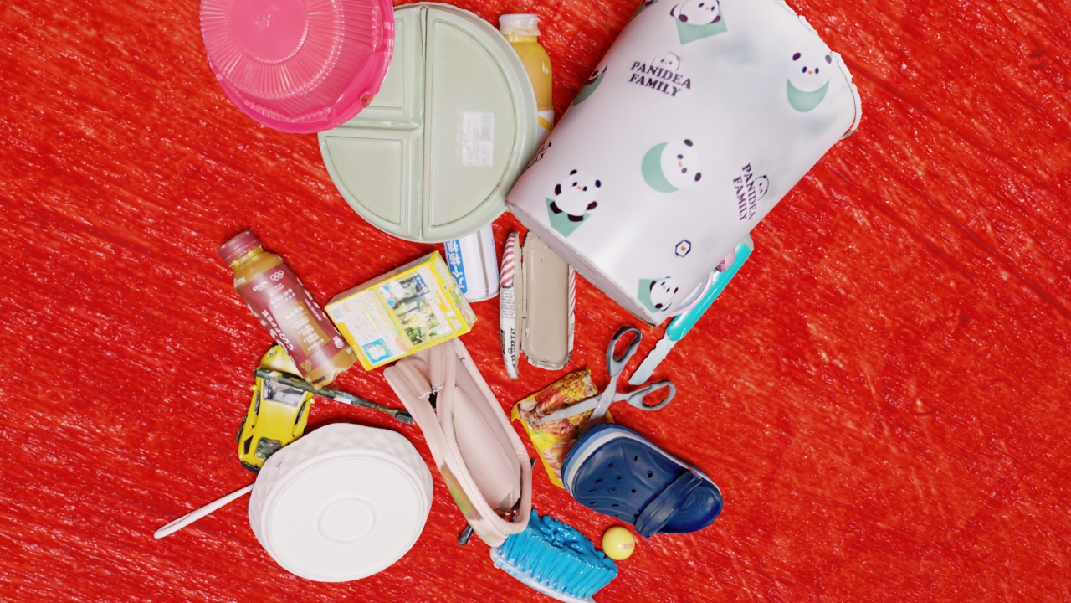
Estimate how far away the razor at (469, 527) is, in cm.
92.3
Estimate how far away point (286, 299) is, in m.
0.769
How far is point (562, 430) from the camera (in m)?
0.878
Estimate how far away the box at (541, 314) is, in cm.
82.3
